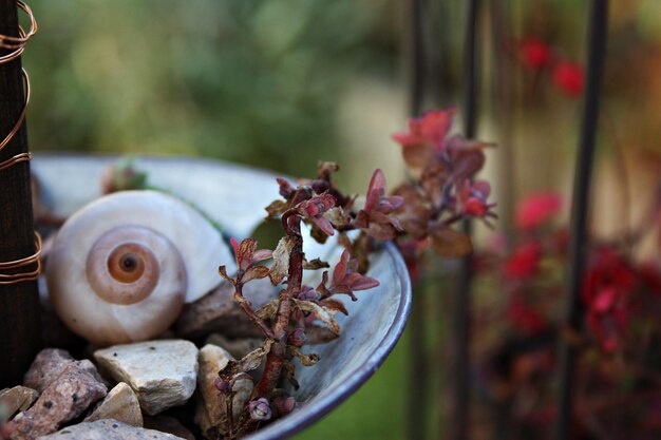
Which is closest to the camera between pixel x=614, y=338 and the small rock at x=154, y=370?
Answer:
The small rock at x=154, y=370
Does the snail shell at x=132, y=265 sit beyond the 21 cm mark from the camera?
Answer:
Yes
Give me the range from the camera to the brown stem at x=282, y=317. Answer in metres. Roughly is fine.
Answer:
Approx. 0.28 m
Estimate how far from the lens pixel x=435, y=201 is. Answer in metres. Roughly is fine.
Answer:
Approx. 0.34 m
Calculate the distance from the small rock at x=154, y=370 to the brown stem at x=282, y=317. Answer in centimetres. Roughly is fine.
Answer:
Approx. 4 cm
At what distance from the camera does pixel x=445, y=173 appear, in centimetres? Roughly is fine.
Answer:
Approx. 34 cm
